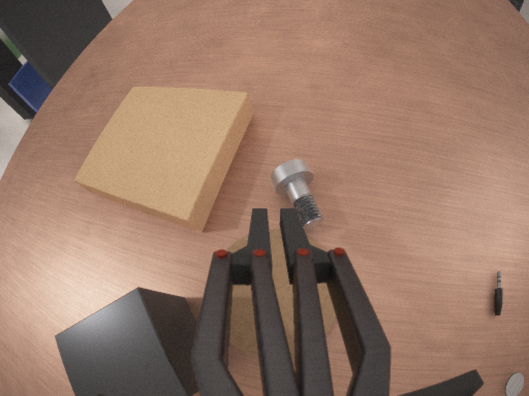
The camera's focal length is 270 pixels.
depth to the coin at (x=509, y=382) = 4.5 inches.
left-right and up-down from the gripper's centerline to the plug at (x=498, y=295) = Right by 6.8 inches / down by 2.2 inches.
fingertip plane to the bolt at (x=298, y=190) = 1.5 inches.
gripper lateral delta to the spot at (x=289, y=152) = Right by 0.8 inches.
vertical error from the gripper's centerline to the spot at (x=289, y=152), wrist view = Up by 0.6 inches.
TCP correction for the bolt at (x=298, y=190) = Right by 0.8 inches / up by 0.0 inches.
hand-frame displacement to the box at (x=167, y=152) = Left by 3.3 inches / up by 0.8 inches / forward by 3.1 inches.
